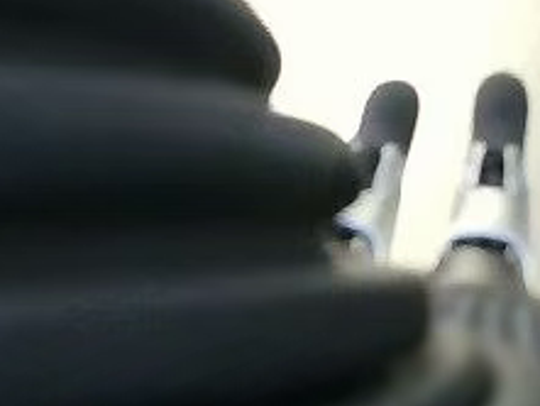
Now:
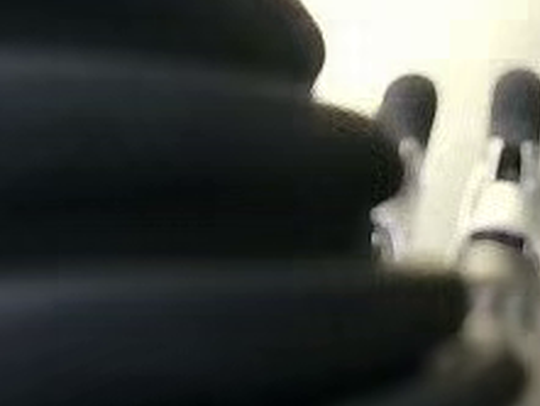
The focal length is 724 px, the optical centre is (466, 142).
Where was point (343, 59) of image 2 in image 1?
hidden
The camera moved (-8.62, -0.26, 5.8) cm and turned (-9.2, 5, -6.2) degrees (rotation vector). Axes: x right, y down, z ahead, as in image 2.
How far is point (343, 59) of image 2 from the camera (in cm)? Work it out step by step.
In image 1: hidden, so can't triangulate
Estimated depth ~ 70.6 cm
